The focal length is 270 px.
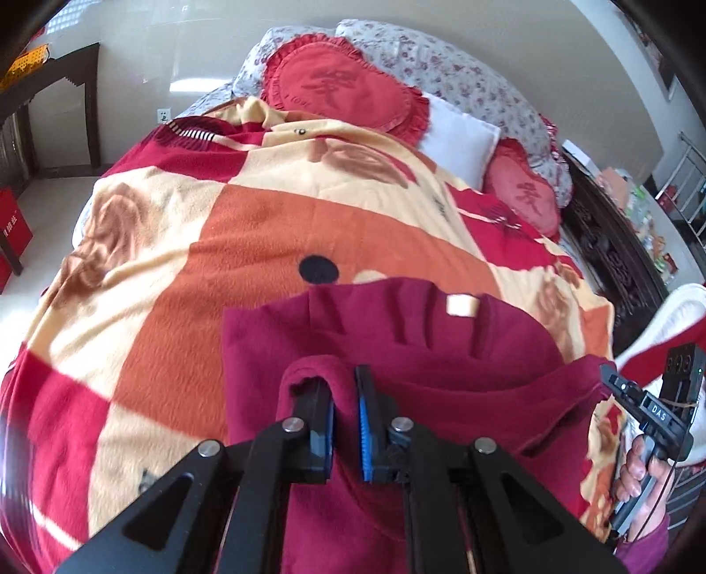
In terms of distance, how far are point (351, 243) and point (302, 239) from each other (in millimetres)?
46

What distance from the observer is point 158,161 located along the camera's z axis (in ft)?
0.732

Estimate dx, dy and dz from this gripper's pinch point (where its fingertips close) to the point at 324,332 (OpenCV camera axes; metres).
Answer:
(-0.012, -0.012, 0.070)

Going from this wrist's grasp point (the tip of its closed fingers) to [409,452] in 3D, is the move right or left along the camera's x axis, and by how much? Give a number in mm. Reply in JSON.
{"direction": "right", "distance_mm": 20}

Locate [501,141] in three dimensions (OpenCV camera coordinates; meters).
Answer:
(0.540, -0.542, 0.675)

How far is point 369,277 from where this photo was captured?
243 millimetres

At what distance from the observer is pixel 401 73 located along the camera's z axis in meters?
0.560

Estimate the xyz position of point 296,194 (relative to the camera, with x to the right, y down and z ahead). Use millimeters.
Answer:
(-46, -110, 261)

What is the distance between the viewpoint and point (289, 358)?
17.0cm

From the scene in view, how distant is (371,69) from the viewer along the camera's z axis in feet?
1.607

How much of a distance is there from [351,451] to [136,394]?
15.1cm

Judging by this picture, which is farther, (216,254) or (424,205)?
(424,205)

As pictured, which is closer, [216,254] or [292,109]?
[216,254]

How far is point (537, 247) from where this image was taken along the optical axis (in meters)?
0.410

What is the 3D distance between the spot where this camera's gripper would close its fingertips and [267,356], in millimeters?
61

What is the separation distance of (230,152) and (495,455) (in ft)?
1.196

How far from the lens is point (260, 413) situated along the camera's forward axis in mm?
149

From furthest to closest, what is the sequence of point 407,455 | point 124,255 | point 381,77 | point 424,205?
point 381,77 → point 424,205 → point 124,255 → point 407,455

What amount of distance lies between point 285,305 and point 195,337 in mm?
74

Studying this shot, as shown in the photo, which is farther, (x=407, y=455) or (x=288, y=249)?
(x=288, y=249)

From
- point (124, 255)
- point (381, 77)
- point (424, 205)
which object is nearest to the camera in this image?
point (124, 255)

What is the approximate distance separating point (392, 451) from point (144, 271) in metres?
0.234

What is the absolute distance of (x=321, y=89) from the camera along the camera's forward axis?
491 mm

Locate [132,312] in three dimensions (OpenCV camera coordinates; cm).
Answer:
(-16.1, 0.8, 16.3)

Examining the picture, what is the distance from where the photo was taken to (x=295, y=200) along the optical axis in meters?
0.257

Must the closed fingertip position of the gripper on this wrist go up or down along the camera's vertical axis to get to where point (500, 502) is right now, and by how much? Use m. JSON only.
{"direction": "down", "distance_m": 0.016}

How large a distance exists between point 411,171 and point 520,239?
0.782 ft
